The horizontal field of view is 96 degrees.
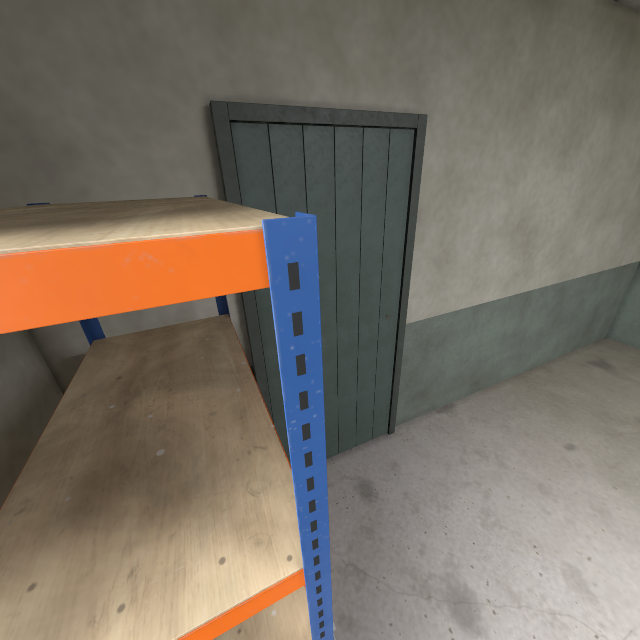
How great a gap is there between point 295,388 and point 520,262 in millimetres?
2554

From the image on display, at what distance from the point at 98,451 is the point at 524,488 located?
2.320 metres

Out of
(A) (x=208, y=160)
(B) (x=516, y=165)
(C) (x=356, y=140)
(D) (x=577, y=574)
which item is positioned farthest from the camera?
(B) (x=516, y=165)

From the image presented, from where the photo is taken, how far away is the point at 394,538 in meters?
1.602

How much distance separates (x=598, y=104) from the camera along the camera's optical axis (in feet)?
6.209

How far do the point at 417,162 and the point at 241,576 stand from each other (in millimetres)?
1668

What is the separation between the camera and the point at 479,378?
102.24 inches

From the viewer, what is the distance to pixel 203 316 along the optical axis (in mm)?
1335

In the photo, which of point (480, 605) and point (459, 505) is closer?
point (480, 605)

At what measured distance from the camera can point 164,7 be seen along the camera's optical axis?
90.8 cm

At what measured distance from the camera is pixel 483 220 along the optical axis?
1857 millimetres

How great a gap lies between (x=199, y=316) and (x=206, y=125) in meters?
0.773

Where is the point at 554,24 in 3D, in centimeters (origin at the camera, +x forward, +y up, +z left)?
(152.3, 158.5, -125.8)

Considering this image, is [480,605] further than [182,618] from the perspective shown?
Yes

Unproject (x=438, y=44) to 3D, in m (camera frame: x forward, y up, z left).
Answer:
(1.309, 1.271, -0.547)

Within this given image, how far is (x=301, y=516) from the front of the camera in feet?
1.040

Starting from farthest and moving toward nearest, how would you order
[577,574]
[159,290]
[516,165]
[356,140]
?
[516,165] > [577,574] > [356,140] > [159,290]

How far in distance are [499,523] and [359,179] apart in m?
2.065

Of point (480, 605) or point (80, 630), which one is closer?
point (80, 630)

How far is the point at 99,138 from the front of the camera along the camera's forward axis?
96.1 centimetres

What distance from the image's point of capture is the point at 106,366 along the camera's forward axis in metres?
0.810

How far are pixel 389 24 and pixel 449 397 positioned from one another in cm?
248.2

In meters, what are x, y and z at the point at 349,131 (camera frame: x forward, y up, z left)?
(1.258, 0.835, -0.131)
